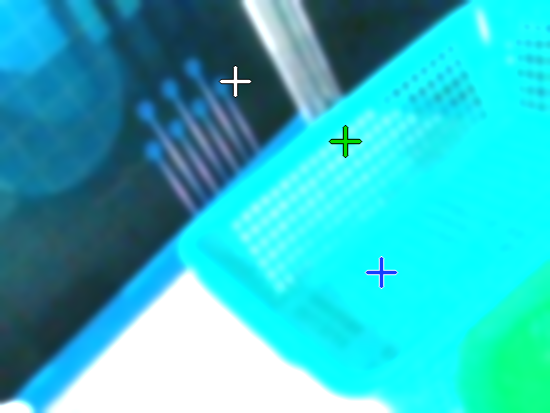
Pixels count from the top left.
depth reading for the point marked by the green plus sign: 61 cm.
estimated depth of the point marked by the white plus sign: 81 cm.
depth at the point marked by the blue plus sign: 58 cm.
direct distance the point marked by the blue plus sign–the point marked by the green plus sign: 11 cm.
